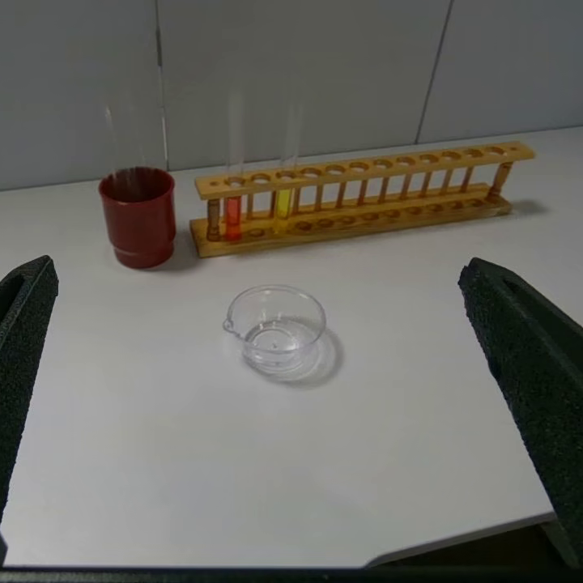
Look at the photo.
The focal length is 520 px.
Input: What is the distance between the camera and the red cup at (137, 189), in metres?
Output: Roughly 0.592 m from the viewpoint.
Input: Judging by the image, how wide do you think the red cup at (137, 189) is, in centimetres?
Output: I'd say 7.4 cm.
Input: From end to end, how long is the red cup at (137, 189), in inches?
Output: It's about 4.4 in long.
